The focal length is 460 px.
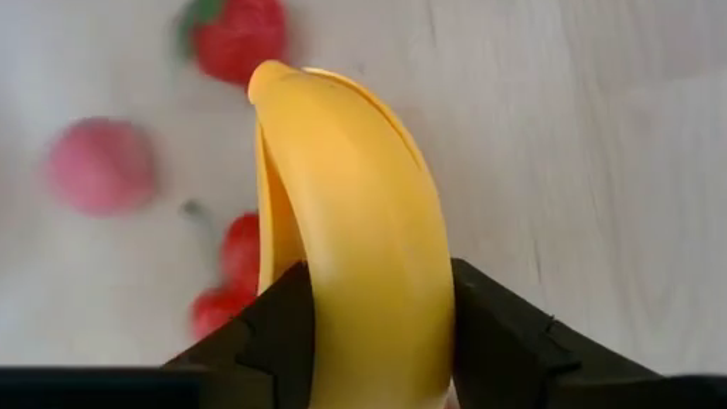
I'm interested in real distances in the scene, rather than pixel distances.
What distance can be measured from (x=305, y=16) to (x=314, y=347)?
10.3cm

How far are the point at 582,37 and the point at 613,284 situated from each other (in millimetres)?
72

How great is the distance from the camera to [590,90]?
13.4 cm

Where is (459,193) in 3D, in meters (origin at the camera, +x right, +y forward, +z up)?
(0.029, 0.142, 0.003)

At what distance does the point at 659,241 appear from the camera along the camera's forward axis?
0.136 meters

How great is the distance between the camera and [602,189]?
0.447 feet

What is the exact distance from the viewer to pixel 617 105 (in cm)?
13.4

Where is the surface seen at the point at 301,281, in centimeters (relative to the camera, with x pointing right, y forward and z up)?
(-1.3, 9.1, -1.5)

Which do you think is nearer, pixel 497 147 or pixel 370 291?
pixel 370 291

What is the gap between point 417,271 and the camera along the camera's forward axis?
79 mm

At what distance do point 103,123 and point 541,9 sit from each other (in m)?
0.137

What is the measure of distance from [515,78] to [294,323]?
10.1 centimetres

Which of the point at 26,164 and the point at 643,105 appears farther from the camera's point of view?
the point at 26,164

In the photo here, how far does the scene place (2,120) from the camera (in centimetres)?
16.0

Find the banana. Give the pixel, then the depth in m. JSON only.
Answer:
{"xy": [356, 230], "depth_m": 0.079}

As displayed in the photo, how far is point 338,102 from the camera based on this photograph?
0.088 m

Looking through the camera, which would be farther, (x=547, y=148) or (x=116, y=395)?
(x=547, y=148)

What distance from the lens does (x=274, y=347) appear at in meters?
0.065
